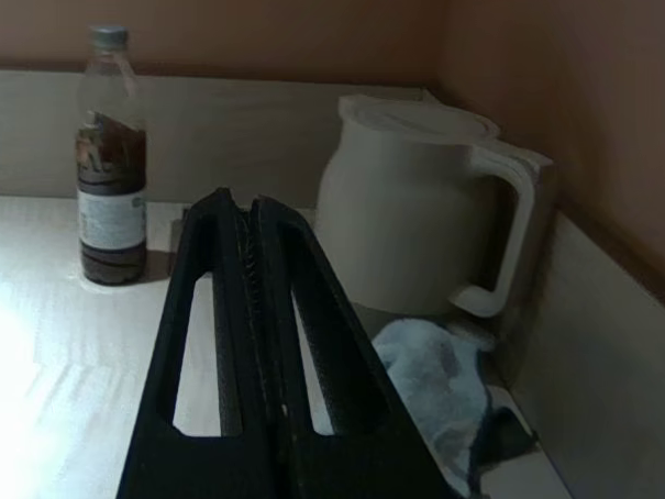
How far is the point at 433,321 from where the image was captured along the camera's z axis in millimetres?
592

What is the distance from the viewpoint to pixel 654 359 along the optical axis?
0.433m

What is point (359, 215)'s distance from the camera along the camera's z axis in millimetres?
569

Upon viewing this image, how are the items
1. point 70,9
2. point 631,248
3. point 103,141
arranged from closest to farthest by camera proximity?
point 631,248 < point 103,141 < point 70,9

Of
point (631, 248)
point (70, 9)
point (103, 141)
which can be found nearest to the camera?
point (631, 248)

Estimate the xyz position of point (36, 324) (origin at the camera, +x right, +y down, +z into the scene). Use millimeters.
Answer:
(-254, 65, 577)

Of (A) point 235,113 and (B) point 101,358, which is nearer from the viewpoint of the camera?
(B) point 101,358

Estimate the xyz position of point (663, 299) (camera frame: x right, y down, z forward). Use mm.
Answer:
(177, 27, 433)

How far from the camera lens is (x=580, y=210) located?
53.1cm

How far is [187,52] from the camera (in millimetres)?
772

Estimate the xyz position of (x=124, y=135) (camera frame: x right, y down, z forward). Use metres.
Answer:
(-0.182, -0.100, 0.600)

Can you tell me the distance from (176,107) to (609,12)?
44.4cm

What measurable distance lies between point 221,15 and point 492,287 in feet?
1.342

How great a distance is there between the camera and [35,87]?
2.434 ft

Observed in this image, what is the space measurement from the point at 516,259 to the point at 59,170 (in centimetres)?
52.0

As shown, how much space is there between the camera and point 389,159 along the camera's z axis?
0.545 metres

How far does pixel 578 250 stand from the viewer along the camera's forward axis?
506 millimetres

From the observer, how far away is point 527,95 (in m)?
0.626

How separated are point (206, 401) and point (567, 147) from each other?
32.6cm

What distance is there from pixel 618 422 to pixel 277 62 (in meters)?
0.511

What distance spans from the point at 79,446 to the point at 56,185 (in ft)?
1.385

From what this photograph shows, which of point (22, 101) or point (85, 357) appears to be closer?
point (85, 357)

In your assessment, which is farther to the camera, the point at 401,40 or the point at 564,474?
the point at 401,40
